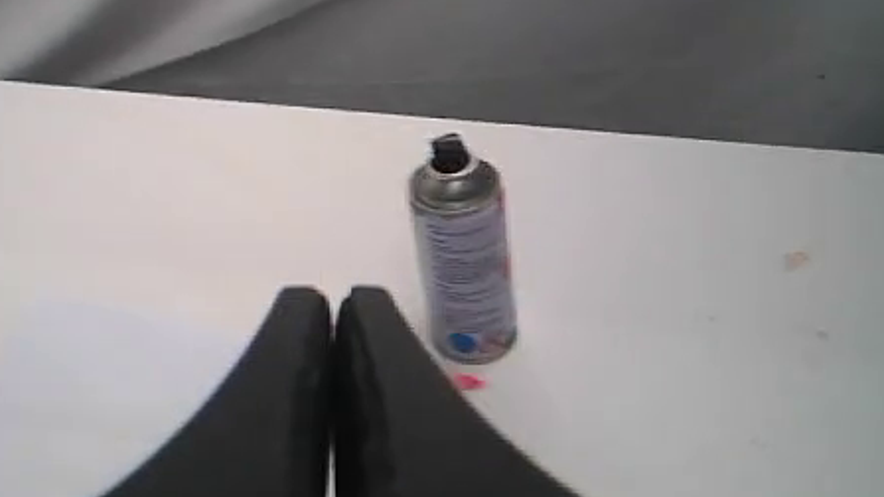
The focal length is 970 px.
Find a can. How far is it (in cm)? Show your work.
Pixel: (462, 257)
Edge pixels: (418, 255), (508, 242)
Span in the image = sqrt((508 - 418)**2 + (255 - 242)**2) = 91 px
Real span ~ 5.6 cm
Distance = focal length * real span / span in the image = 970 * 5.6 / 91 = 59.7 cm
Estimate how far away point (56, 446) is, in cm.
64.8
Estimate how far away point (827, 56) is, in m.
1.017
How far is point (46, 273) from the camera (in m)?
0.798
